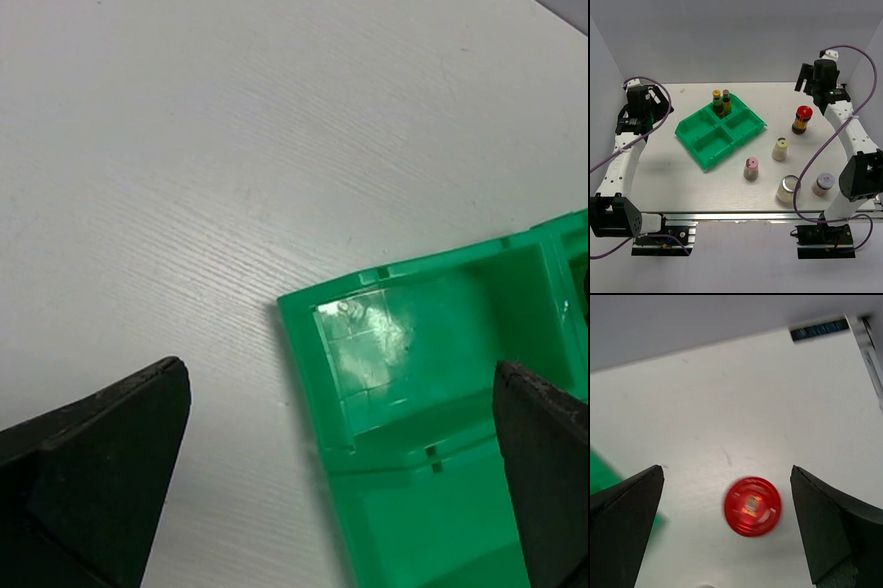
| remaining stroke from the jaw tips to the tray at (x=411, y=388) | 132 mm |
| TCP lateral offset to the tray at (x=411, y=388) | Right: 44 mm |
